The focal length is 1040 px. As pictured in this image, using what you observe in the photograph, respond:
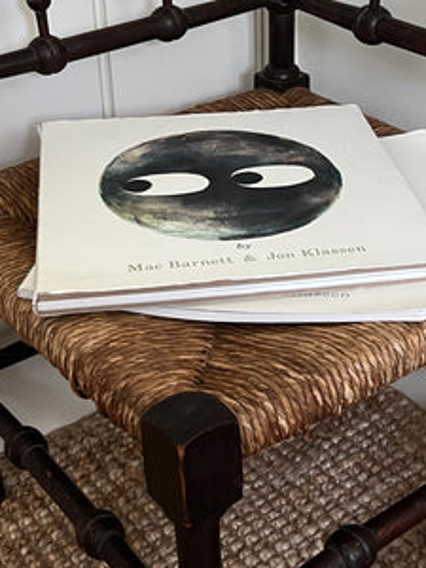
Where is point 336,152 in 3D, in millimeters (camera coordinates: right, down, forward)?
(86, -92, 726)

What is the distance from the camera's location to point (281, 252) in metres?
0.61

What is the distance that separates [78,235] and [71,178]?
0.25 feet

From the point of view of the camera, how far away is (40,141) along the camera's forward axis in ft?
2.72

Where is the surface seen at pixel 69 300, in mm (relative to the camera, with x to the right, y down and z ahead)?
(-83, 9, 606)

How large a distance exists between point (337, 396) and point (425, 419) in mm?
479

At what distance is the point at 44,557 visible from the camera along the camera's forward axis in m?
0.90

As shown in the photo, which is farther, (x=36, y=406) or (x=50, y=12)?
(x=36, y=406)

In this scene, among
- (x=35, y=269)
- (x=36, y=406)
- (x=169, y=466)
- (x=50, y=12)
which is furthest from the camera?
(x=36, y=406)

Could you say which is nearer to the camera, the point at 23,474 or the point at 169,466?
the point at 169,466

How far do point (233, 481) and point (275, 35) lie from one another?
0.49 metres

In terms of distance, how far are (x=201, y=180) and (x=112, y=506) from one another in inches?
15.0

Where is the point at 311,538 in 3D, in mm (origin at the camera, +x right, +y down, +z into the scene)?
(85, 219, 903)

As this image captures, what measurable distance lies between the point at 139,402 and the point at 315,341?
109 mm

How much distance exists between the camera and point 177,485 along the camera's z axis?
52 centimetres

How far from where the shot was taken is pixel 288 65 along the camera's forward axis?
0.92 metres

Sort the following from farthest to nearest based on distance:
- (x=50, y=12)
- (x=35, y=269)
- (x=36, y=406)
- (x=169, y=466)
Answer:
(x=36, y=406) > (x=50, y=12) > (x=35, y=269) > (x=169, y=466)

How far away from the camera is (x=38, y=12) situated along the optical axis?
76cm

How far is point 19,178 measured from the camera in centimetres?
79

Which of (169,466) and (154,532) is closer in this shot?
(169,466)

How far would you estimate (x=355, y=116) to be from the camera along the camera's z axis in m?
0.78

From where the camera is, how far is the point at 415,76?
911 mm

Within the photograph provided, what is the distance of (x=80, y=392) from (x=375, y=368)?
0.55 ft
